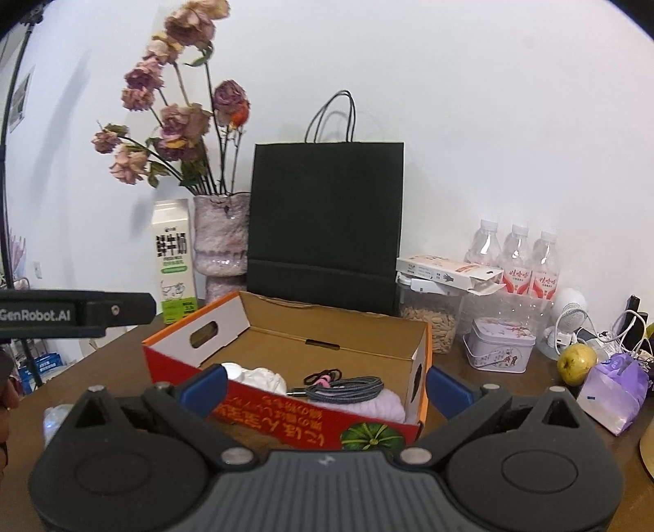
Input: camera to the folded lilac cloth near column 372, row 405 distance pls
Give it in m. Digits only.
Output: 0.284
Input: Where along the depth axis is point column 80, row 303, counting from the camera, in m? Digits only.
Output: 0.105
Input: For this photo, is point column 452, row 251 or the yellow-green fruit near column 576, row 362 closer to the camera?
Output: yellow-green fruit near column 576, row 362
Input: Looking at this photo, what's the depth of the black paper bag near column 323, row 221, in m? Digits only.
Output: 0.461
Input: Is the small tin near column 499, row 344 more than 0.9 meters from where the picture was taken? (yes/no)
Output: no
